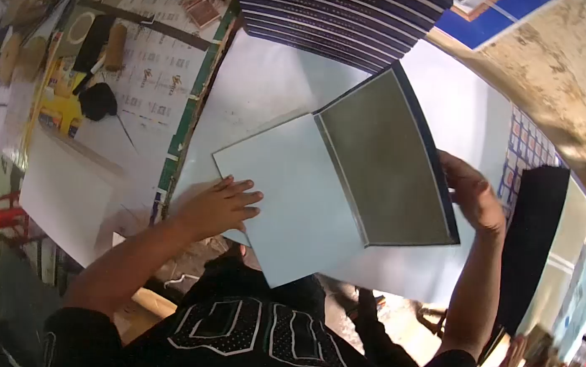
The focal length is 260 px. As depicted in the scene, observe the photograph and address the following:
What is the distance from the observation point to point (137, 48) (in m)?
0.429

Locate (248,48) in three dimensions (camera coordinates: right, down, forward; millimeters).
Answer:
(-88, -287, 488)

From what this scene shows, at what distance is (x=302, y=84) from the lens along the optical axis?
493mm

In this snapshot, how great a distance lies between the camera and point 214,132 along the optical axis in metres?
0.488

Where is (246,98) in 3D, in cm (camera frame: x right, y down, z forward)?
(-9.1, -16.9, 49.0)

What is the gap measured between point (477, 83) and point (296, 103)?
48.8 cm

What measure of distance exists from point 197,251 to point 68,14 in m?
1.207

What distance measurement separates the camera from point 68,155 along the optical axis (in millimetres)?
384

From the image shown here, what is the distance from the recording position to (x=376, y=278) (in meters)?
0.521

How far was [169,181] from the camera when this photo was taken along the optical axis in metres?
0.462

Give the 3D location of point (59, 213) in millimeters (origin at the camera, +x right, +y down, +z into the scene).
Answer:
(-472, 68, 362)

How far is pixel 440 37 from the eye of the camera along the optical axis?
523 mm

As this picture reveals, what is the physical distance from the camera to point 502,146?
22.17 inches

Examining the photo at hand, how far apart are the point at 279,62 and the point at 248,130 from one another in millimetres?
160

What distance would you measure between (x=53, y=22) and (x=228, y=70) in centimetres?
63.3

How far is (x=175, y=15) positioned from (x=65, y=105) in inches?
14.07

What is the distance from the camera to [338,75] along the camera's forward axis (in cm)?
49.9
